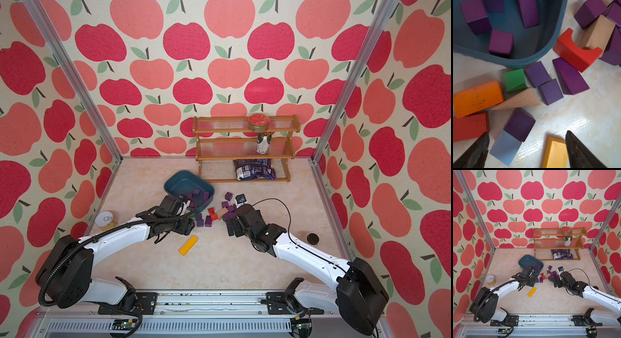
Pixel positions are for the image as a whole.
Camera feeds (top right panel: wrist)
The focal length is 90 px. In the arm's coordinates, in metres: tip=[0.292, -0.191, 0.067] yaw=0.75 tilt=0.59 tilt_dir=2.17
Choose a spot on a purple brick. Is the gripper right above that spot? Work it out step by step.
Purple brick: pixel (519, 124)
Spot straight below the gripper: (524, 126)
Offset right in the picture ≈ -0.006 m
Offset up in the picture ≈ 0.003 m
Picture right, in the arm's axes = (cos(yaw), sin(yaw)) = (cos(0.75), sin(0.75)) = (0.732, 0.682)
Picture up, in the arm's axes = (-sin(yaw), cos(yaw)) = (-0.682, 0.732)
Move = offset right × picture right + offset up × picture up = -0.006 × (0.732, 0.682) + 0.003 × (-0.682, 0.732) = (-0.006, -0.002) m
Goal = tip + move = (0.292, -0.191) + (-0.006, -0.002) = (0.286, -0.193) m
Distance to move = √((-0.006)² + (-0.002)²) = 0.006 m
Lined up (within 0.02 m)? 0.006 < 0.02, so yes
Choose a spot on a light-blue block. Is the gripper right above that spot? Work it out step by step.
Light-blue block: pixel (505, 147)
Spot straight below the gripper: (524, 126)
Offset right in the picture ≈ -0.024 m
Offset up in the picture ≈ -0.021 m
Picture right, in the arm's axes = (cos(yaw), sin(yaw)) = (cos(0.75), sin(0.75)) = (0.732, 0.682)
Picture up, in the arm's axes = (-sin(yaw), cos(yaw)) = (-0.682, 0.732)
Move = offset right × picture right + offset up × picture up = -0.024 × (0.732, 0.682) + (-0.021) × (-0.682, 0.732) = (-0.003, -0.032) m
Goal = tip + move = (0.292, -0.191) + (-0.003, -0.032) = (0.289, -0.223) m
Distance to move = √((-0.003)² + (-0.032)²) = 0.032 m
Lined up (within 0.02 m)? 0.032 ≥ 0.02, so no
